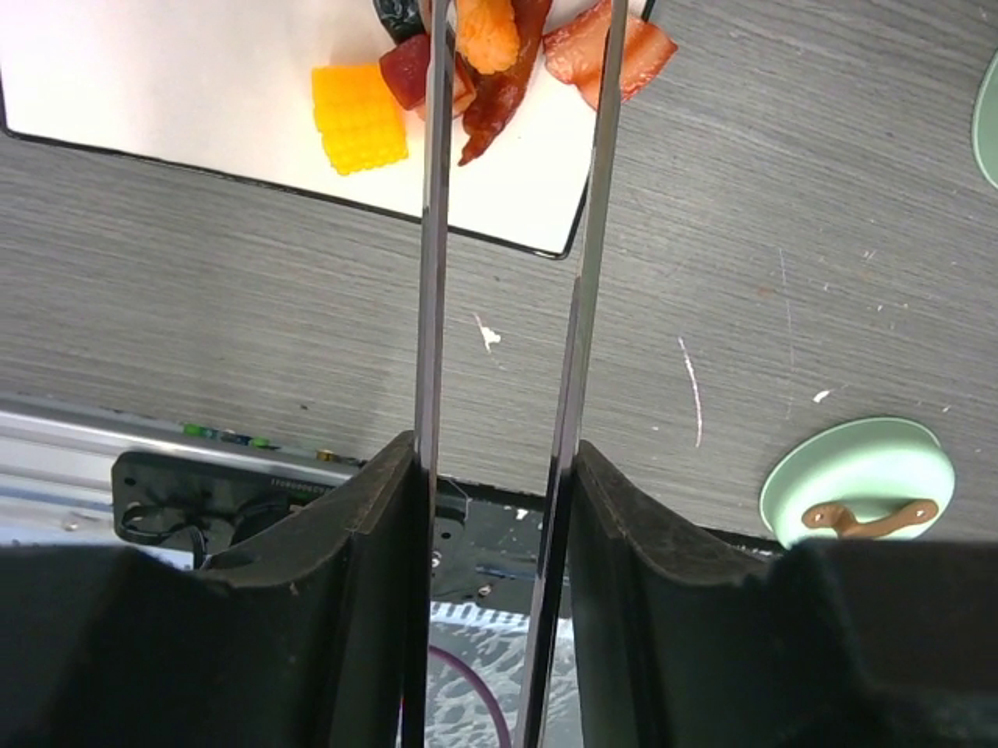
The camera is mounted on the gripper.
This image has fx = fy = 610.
Q: In 3D, how far are the fingertips from the white plate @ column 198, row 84?
a) 0.300 m
b) 0.172 m
A: b
Q: Approach-axis distance from fingertips to the food @ column 359, row 116, please.
a) 0.070 m
b) 0.028 m
c) 0.044 m
d) 0.112 m
A: d
Q: In which lateral direction, left or right, does the food @ column 359, row 116 sit relative to the gripper?
a) left
b) right
A: a
